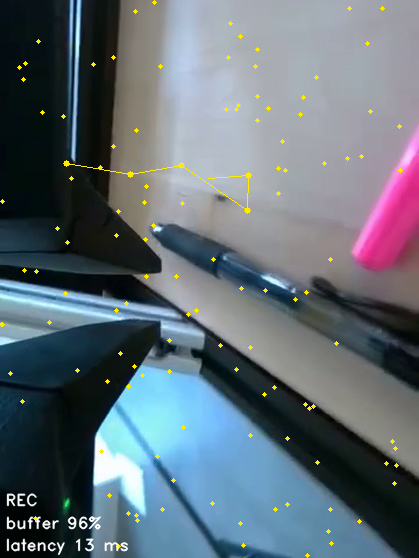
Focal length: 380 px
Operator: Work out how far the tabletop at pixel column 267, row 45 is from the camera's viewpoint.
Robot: Approximately 105mm
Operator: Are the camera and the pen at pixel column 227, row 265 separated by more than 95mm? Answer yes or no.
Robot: Yes
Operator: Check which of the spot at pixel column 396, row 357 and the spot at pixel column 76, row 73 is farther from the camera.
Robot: The spot at pixel column 76, row 73
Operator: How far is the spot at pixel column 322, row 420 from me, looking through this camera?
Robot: Approximately 103mm
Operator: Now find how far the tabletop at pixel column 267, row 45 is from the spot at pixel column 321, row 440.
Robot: Approximately 112mm
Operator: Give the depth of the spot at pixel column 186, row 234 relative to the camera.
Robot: Approximately 145mm
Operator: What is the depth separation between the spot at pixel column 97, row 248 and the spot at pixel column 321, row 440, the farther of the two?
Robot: Approximately 37mm
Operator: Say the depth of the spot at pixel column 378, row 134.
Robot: Approximately 82mm
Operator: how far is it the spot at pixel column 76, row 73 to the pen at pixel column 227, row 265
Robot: Approximately 149mm
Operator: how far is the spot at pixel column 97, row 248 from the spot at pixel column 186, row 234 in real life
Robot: Approximately 79mm
